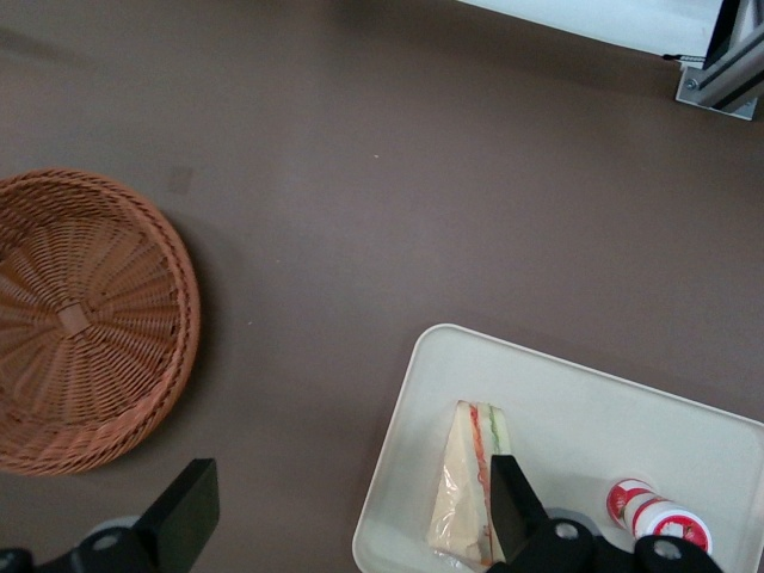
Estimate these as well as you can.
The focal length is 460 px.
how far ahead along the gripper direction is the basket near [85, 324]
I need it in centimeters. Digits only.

32

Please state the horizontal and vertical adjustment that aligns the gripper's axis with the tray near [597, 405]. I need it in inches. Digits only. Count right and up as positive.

[9, -4]

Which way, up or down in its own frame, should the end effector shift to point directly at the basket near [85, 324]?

down

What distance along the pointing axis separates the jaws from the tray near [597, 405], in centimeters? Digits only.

29

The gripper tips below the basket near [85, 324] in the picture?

yep

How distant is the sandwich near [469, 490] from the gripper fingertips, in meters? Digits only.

0.29

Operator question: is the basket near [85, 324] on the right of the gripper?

nope

